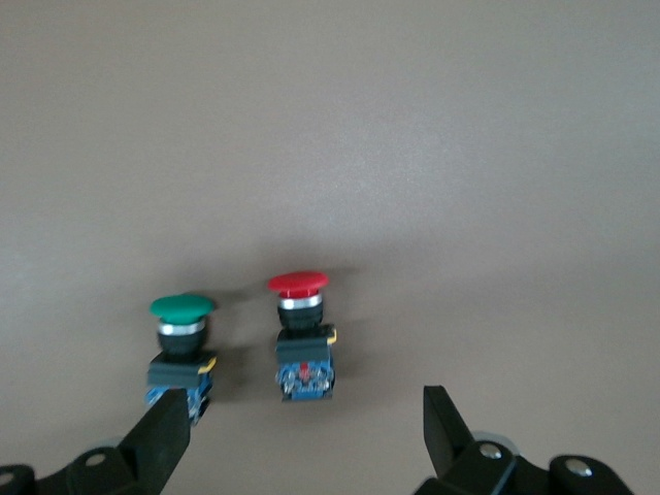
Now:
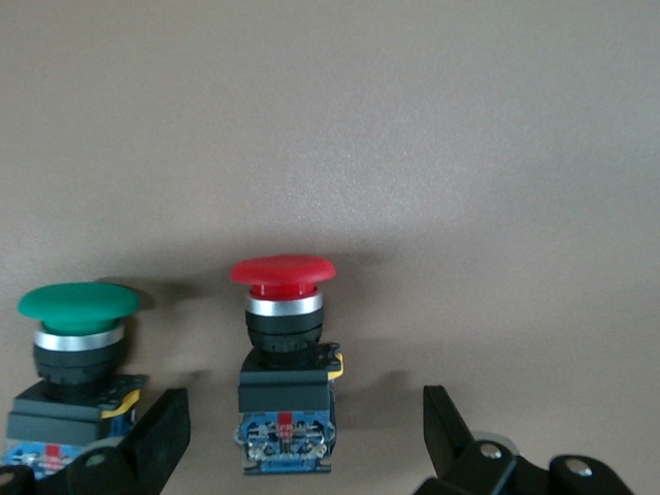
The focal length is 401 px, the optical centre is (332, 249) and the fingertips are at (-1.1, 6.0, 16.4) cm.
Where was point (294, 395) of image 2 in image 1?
[308, 353]
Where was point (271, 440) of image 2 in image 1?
[297, 380]
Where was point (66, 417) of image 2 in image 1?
[179, 372]
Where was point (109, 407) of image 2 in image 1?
[203, 366]
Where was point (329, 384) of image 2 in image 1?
[328, 346]
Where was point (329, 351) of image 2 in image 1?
[328, 327]
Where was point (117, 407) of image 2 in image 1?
[206, 366]
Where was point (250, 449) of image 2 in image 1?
[284, 386]
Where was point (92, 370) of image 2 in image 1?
[191, 346]
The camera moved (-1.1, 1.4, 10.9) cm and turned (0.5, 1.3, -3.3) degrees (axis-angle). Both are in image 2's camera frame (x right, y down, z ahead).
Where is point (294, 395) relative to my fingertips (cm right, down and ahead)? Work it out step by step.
Same point in image 1: (308, 353)
Lens distortion: small
With the camera's turn undone = (308, 353) rotated by (-0.5, -1.3, 3.3) degrees = (293, 355)
Shift in y = 355 − 395 = -40 px
Pixels from centre = 355 − 249 = 106 px
Depth = (focal length × move down − pixels from centre × move ahead) / shift = (401 × 1.4 − 106 × 10.9) / (-40) = (561.4 − 1155.4) / (-40) = -594 / (-40) = 14.8 cm
Right of the camera = (x − centre x) × depth / focal length = (294 − 332) × 14.8 / 401 = -1.4 cm
Down from the camera = (y − centre y) × depth / focal length = (395 − 249) × 14.8 / 401 = 5.4 cm
Offset = (right, down, depth) − fingertips = (-1.4, 5.4, 14.8) − (-1.1, 6.0, 16.4) = (-0.3, -0.6, -1.6) cm
Between the fingers? yes
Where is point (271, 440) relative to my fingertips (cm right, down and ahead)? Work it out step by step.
Same point in image 1: (297, 380)
Lens distortion: small
With the camera's turn undone = (297, 380) rotated by (-0.5, -1.3, 3.3) degrees = (280, 382)
Shift in y = 382 − 440 = -58 px
Pixels from centre = 382 − 249 = 133 px
Depth = (focal length × move down − pixels from centre × move ahead) / shift = (401 × 1.4 − 133 × 10.9) / (-58) = (561.4 − 1449.7) / (-58) = -888.3 / (-58) = 15.3 cm
Right of the camera = (x − centre x) × depth / focal length = (271 − 332) × 15.3 / 401 = -2.3 cm
Down from the camera = (y − centre y) × depth / focal length = (440 − 249) × 15.3 / 401 = 7.3 cm
Offset = (right, down, depth) − fingertips = (-2.3, 7.3, 15.3) − (-1.1, 6.0, 16.4) = (-1.2, 1.3, -1.1) cm
Between the fingers? maybe
